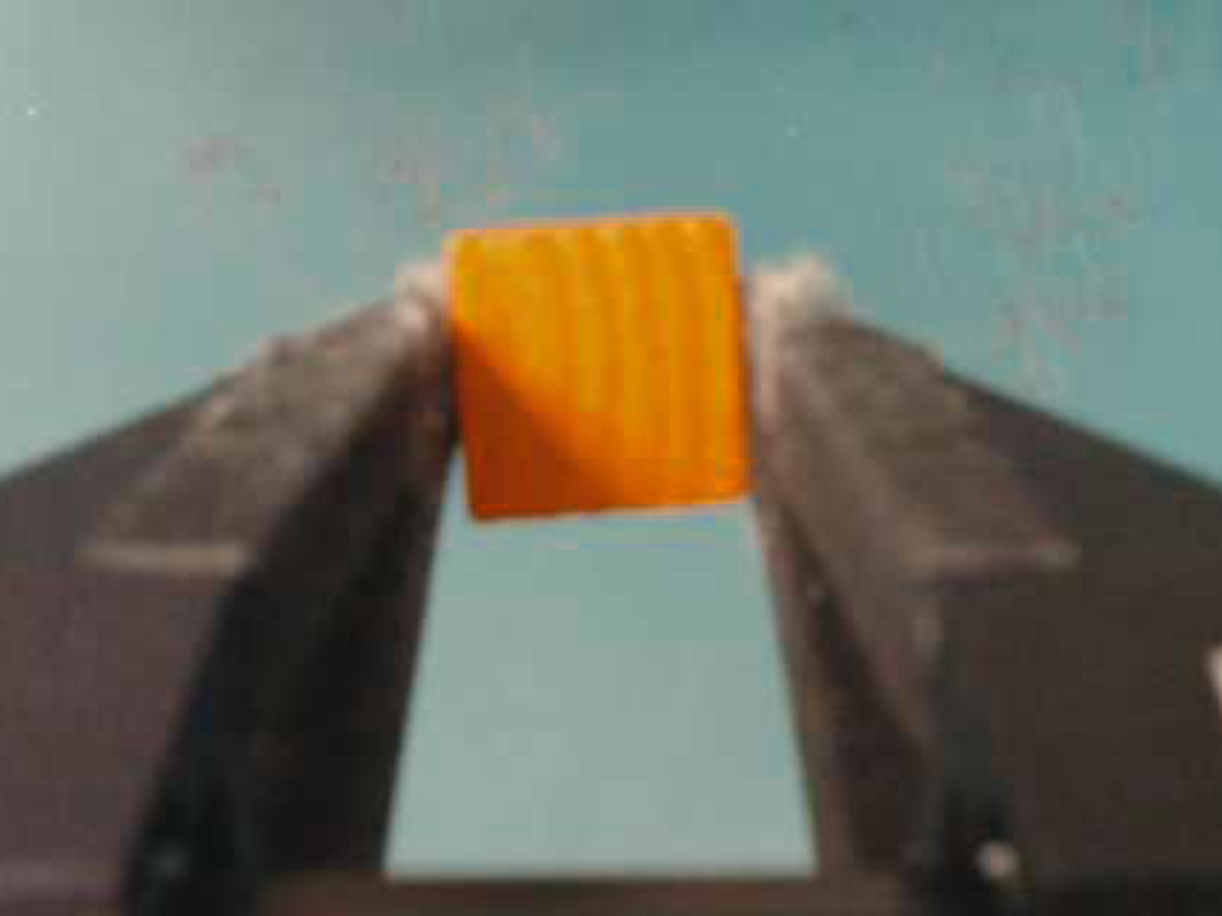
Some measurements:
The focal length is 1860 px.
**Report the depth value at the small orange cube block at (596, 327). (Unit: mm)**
150 mm.

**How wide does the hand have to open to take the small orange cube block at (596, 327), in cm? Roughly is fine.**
2 cm.

